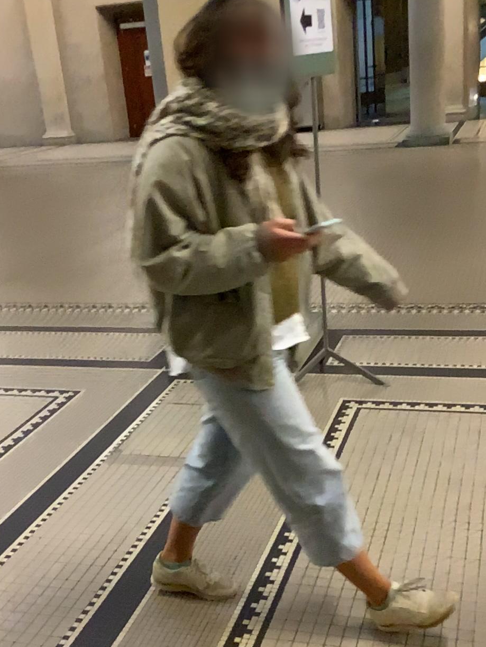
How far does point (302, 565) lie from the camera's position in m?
2.62

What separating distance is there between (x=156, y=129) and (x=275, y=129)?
0.28m

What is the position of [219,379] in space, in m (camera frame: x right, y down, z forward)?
(-0.06, 0.14, 2.04)

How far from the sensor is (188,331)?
6.61 ft

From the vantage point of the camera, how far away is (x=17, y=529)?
3025 millimetres

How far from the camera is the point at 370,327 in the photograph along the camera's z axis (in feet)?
15.6

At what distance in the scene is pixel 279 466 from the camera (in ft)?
7.07

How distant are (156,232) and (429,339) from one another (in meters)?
2.87

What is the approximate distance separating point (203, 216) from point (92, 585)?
1359 mm

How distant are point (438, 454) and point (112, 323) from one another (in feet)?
7.82

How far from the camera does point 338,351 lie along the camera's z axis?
448cm

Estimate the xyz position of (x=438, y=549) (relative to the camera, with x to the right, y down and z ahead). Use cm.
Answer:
(63, 73, 265)

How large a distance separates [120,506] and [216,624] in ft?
2.68

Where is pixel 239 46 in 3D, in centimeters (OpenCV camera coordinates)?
(-1, -60, 188)

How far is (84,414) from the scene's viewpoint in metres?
3.97

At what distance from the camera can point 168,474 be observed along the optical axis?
3322 mm

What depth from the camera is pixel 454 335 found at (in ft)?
14.9
